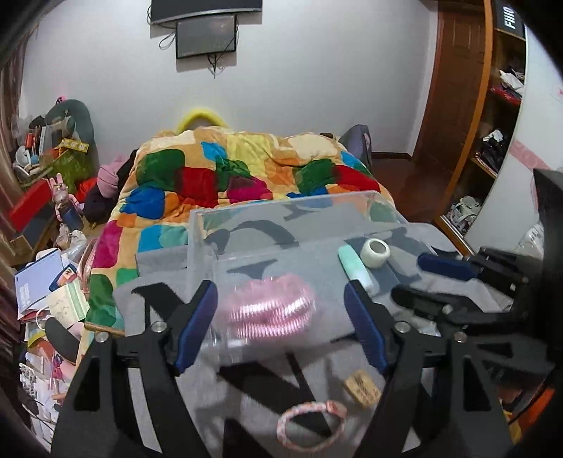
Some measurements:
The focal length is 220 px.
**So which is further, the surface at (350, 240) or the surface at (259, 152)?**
The surface at (259, 152)

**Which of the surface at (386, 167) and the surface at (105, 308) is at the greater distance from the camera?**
The surface at (386, 167)

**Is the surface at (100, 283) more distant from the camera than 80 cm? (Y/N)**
N

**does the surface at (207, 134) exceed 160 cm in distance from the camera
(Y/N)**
N

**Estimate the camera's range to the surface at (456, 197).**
117.4 cm

